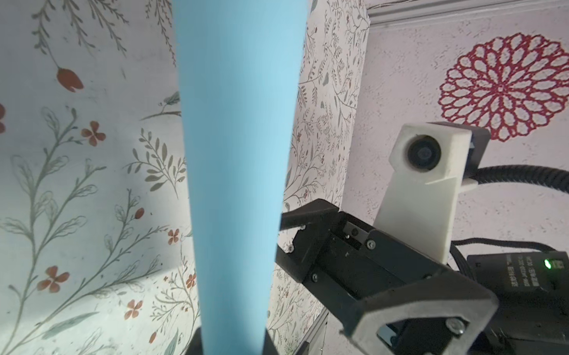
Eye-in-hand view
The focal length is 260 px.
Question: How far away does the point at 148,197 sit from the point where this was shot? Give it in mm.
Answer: 163

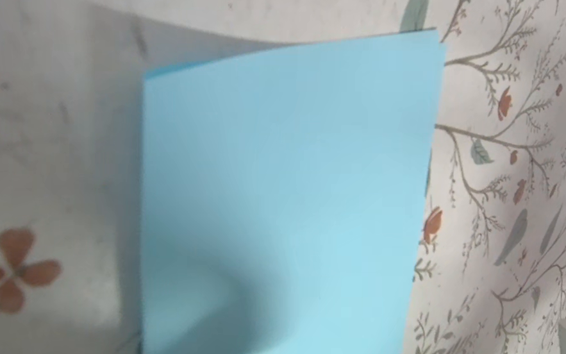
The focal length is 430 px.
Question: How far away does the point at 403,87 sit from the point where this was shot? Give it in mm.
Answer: 116

